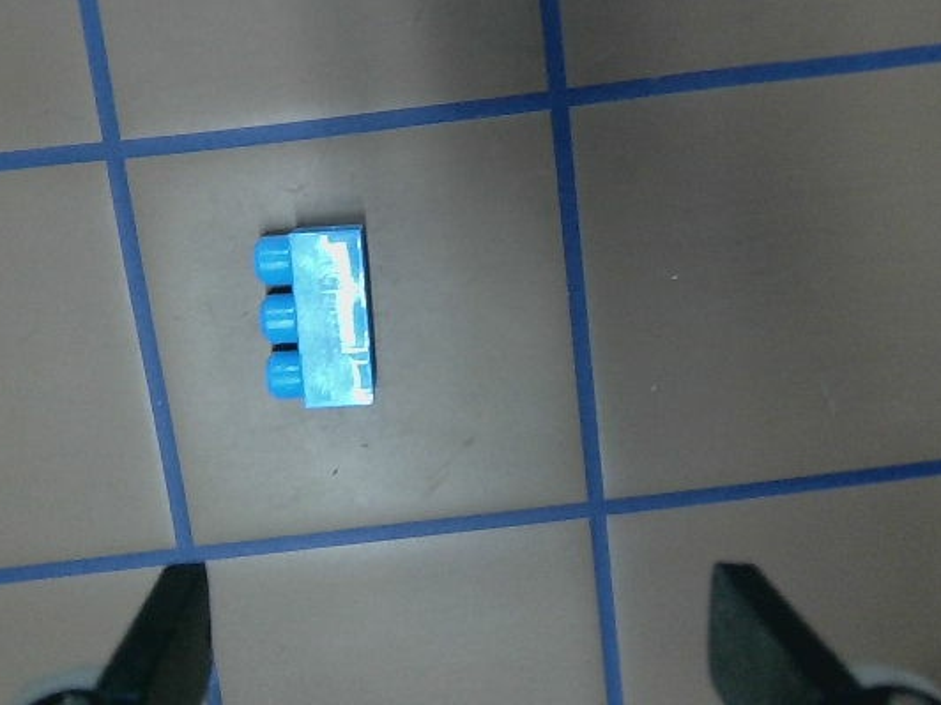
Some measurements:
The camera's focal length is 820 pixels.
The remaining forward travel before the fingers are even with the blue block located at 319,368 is 26.9 centimetres.
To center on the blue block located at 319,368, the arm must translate left.
